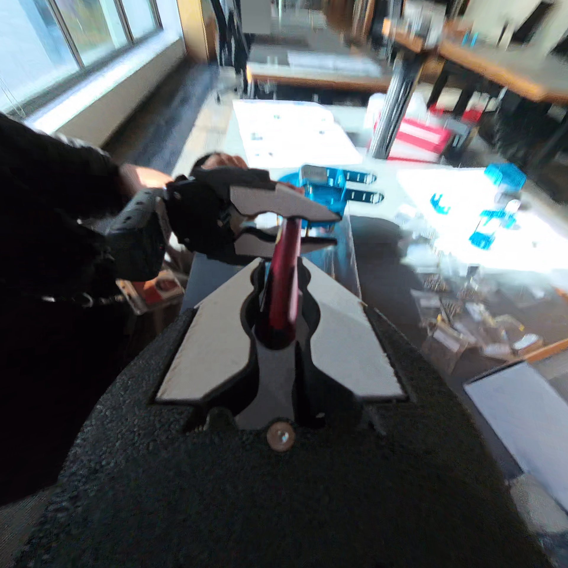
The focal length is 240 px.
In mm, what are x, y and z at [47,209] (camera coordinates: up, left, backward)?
(80, 254, -256)

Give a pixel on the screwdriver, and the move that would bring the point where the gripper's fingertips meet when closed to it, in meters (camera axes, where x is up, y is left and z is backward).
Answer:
[284, 276], offset (-0.011, -0.001, 0.017)

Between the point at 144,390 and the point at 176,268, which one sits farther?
the point at 176,268

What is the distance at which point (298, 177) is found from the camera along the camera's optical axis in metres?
0.373

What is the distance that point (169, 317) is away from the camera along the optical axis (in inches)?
15.57

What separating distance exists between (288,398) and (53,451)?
0.949 ft

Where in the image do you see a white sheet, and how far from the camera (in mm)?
(292,135), 646 mm

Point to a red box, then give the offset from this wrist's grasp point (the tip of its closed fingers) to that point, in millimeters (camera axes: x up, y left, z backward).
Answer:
(418,138), offset (371, -357, -480)

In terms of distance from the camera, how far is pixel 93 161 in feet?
1.038

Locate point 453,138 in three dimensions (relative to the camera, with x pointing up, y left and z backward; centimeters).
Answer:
(39.4, -46.0, -64.7)

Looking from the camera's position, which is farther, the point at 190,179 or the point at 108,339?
the point at 108,339

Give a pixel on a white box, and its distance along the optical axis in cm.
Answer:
(516,408), 22.5 cm

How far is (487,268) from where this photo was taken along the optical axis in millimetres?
394

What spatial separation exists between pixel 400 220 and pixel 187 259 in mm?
405

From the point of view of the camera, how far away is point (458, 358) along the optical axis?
0.296 metres

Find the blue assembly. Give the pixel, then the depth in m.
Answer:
(322, 187), 0.348 m

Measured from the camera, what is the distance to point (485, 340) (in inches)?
12.29

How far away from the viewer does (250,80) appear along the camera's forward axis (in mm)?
1008

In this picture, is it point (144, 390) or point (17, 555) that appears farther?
point (17, 555)

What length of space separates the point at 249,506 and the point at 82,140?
2.565 metres

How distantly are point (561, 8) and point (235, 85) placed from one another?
4731 millimetres

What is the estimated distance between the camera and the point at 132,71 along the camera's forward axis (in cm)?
239.4
